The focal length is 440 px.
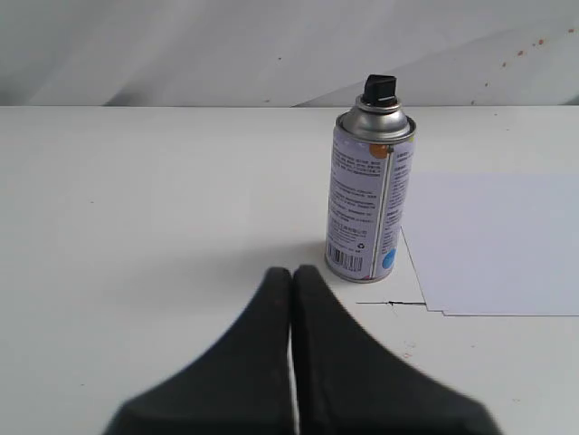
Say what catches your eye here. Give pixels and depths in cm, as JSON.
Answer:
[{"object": "spray can", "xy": [369, 196], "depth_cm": 32.1}, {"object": "paper", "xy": [498, 242], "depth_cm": 41.6}]

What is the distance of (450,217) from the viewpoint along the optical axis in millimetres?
450

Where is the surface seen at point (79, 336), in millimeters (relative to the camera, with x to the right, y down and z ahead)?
(-152, 101, 327)

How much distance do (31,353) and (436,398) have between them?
13.05 inches

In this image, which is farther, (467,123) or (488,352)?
(467,123)

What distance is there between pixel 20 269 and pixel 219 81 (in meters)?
0.385

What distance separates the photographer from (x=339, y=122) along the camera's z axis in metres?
0.320

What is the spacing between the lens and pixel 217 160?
1.784 ft

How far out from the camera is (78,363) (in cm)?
30.8

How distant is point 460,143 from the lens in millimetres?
585

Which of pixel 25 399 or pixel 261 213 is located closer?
pixel 25 399

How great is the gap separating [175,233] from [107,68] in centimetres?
35.4

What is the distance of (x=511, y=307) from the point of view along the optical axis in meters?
0.351

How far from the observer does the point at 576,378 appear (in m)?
0.299

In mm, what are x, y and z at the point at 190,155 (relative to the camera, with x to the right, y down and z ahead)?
(-121, -52, 554)

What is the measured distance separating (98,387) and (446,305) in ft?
0.846

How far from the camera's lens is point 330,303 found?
9.8 cm

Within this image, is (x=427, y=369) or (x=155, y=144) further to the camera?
(x=155, y=144)
